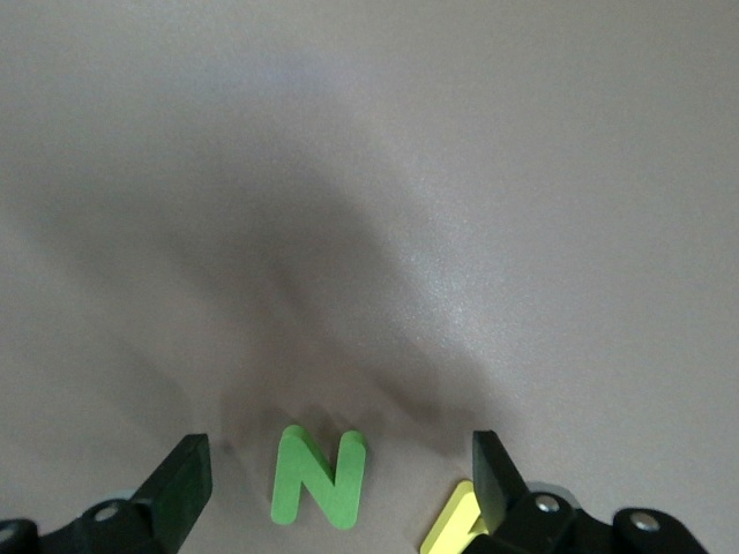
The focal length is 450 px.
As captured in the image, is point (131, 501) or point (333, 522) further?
point (333, 522)

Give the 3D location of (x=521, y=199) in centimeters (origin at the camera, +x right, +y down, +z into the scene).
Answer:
(5.2, -2.8, 15.4)

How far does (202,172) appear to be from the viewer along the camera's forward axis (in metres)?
0.145

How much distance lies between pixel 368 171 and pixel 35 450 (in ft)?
0.475

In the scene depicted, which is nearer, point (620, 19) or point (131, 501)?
point (131, 501)

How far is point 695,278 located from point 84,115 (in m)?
0.217

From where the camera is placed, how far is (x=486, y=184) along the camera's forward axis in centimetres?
15.3

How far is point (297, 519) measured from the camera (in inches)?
6.19

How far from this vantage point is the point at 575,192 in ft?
0.511

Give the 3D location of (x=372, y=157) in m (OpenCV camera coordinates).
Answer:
(0.000, -0.040, 0.149)

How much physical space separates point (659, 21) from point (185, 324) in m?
0.193

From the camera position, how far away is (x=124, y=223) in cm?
14.4

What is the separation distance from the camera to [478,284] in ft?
0.510

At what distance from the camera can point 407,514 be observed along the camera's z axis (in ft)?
0.526

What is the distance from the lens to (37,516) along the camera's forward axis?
149 millimetres

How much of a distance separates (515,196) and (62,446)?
0.175 m

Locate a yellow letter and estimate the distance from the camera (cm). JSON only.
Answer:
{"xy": [454, 526], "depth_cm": 15.4}

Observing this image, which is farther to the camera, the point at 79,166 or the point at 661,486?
the point at 661,486
